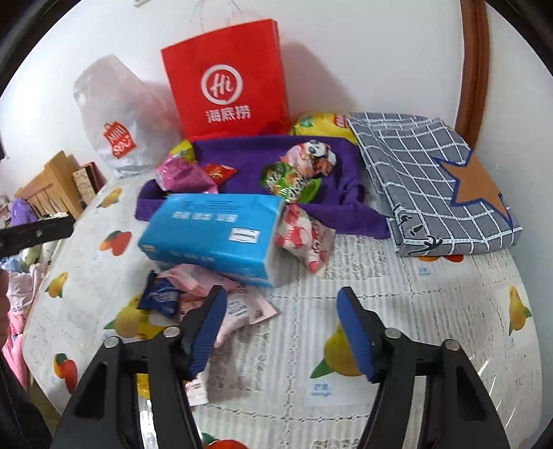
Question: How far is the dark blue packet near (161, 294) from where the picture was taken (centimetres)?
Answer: 19.8 cm

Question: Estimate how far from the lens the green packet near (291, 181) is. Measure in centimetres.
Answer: 27.2 cm

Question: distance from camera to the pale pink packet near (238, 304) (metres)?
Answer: 0.187 m

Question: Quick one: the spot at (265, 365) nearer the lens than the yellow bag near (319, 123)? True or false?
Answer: true

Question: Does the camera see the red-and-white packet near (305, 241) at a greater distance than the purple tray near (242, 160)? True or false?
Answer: false

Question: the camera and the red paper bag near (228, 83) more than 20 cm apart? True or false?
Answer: true

